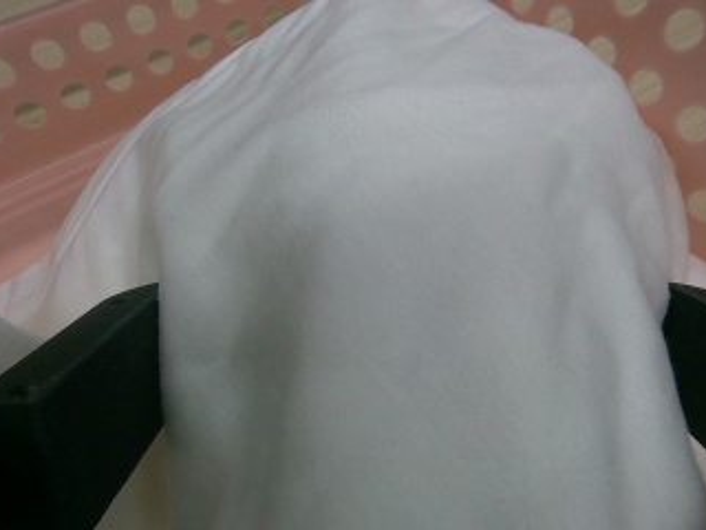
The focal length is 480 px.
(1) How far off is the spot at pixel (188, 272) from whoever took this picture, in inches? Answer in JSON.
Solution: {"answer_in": 2.8}
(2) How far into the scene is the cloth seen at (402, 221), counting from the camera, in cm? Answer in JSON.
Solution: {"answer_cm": 6.9}
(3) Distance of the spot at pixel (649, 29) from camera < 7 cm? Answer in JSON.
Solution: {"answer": false}
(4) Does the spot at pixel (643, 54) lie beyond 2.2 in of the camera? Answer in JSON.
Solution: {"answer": true}
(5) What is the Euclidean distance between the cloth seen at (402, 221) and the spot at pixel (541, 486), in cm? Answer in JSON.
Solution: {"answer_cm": 3.8}
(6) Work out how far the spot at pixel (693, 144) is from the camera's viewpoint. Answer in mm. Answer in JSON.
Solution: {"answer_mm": 113}
